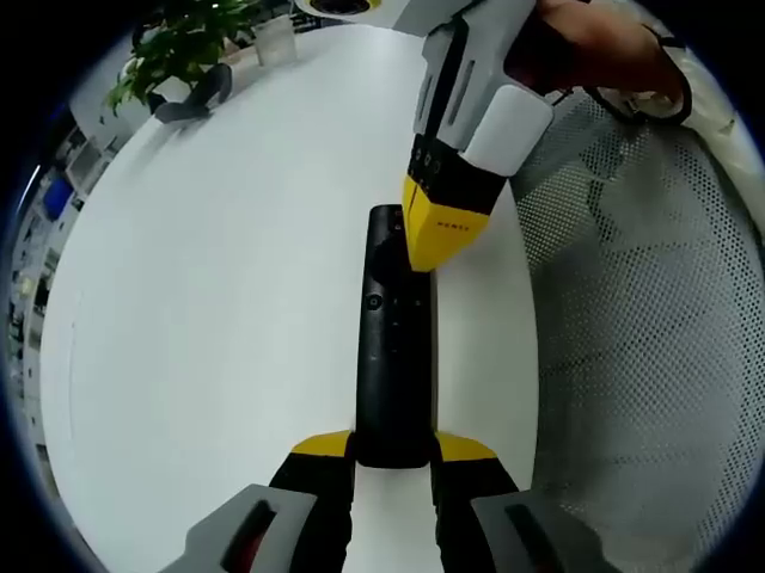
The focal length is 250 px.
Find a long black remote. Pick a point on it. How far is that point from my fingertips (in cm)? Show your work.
Where the fingertips would meet: at (389, 402), depth ~ 12.4 cm
Long black remote: at (395, 382), depth ~ 12.6 cm
Ahead = object depth - fingertip depth = 12.6 - 12.4 = 0.2 cm
Right of the fingertips ~ 0.3 cm
Down from the fingertips ~ -1.1 cm
Total distance = sqrt(ahead**2 + right**2 + down**2) = sqrt(0.2**2 + 0.3**2 + (-1.1)**2) = 1.2 cm
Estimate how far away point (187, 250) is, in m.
0.163
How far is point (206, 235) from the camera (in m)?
0.167
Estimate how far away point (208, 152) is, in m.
0.209
